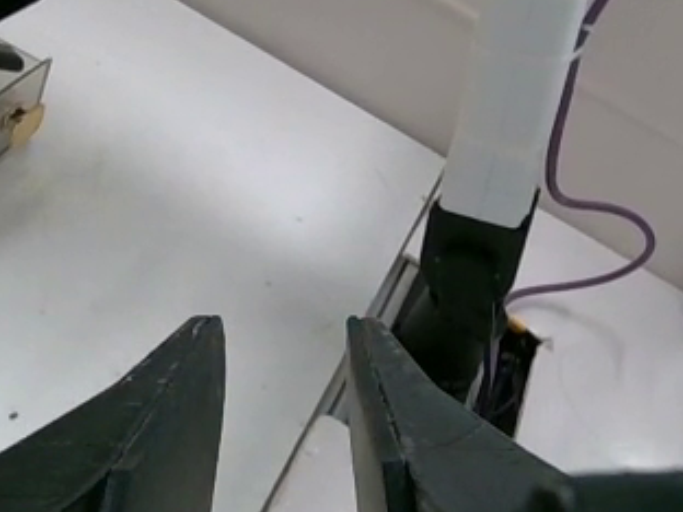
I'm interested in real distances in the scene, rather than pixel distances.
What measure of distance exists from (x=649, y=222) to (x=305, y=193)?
35.6cm

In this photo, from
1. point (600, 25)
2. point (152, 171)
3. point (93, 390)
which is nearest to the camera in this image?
point (93, 390)

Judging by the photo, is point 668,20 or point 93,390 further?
point 668,20

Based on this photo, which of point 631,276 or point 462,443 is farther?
point 631,276

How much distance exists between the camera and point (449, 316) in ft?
1.832

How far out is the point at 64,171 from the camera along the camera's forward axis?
62.2 cm

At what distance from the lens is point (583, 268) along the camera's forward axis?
827 mm

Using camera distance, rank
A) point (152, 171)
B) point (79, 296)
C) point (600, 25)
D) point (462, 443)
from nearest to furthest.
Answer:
point (462, 443) < point (79, 296) < point (152, 171) < point (600, 25)

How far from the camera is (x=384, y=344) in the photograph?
0.127 m

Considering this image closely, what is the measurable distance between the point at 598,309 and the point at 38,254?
49.4cm

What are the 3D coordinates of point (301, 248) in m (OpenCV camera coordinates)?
(-0.032, -0.006, 0.675)

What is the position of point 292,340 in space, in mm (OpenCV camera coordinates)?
(-35, 59, 599)

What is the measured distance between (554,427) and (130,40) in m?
0.506

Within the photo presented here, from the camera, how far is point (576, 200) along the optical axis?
2.835 feet

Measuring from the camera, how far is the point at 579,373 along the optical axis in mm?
707

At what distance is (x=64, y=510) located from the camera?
2.66 inches

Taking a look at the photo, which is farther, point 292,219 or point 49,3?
point 49,3

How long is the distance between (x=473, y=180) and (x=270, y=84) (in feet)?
1.247

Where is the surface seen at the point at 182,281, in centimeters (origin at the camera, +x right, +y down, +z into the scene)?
(-11.1, 1.7, 59.4)

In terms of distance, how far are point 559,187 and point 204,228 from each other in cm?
39.4

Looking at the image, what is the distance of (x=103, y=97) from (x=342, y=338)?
290 mm

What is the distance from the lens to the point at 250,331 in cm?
58.8

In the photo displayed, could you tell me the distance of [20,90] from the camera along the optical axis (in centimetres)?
56.6
